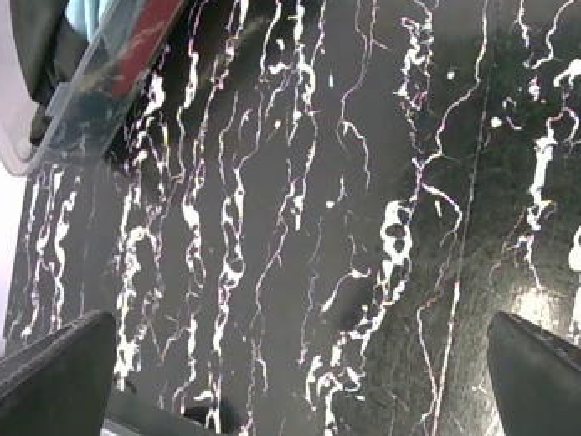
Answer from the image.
(1) Are the camera and point 342,138 less than 50 in apart? (yes/no)
Solution: yes
(2) What depth does the camera see point 355,140 at?
Solution: 19.0 in
(3) Camera-to-point 488,138 range?
Solution: 16.3 in
(4) Which has more distance from the camera: point 129,389 or point 24,279?
Solution: point 24,279
(5) Estimate the distance between the camera and point 278,129.
Solution: 21.2 in
(6) Point 123,101 — depth?
Solution: 25.9 in
(7) For the log: distance between point 278,129 and point 355,140?
Solution: 3.2 in
